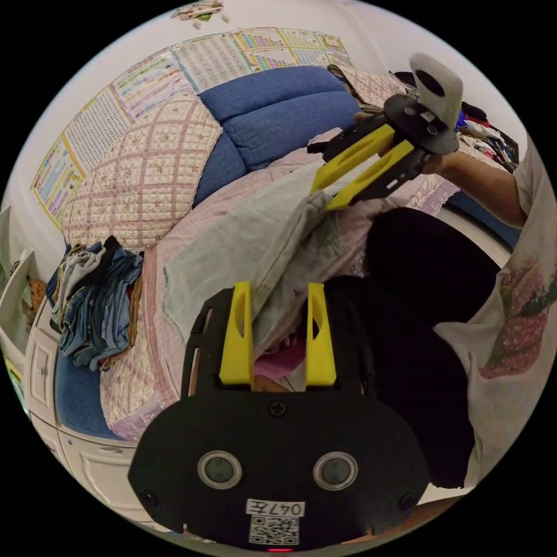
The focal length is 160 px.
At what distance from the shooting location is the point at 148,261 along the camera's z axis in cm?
72.4

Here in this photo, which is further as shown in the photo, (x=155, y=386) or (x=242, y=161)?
(x=242, y=161)

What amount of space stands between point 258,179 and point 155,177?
1.950 ft

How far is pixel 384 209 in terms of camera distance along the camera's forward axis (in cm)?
40.7

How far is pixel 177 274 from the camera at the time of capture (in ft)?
1.75

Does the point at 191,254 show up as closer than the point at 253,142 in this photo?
Yes

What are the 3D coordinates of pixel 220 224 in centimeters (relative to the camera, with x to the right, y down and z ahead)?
(-23.4, -22.8, 58.3)

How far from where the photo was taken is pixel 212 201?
0.79 meters

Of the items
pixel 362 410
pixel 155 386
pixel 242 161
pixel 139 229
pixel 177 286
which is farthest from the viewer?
pixel 242 161

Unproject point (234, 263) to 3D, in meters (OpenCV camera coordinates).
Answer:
(-0.132, -0.058, 0.450)

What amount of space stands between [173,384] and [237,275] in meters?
0.34

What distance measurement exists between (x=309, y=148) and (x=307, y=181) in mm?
545

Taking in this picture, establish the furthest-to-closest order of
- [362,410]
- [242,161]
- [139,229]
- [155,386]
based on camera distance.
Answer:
[242,161] > [139,229] > [155,386] > [362,410]

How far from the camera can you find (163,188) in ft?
2.22

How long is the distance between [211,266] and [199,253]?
116mm

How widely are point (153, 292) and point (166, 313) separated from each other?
7.72 inches

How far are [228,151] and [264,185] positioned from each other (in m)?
0.44

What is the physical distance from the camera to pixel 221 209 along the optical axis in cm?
69.6

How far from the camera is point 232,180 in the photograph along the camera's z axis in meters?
0.90

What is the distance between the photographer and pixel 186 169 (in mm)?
691

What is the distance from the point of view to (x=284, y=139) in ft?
2.73

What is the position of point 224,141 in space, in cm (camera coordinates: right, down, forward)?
(-35.0, -87.7, 74.7)

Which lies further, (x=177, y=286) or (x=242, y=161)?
(x=242, y=161)
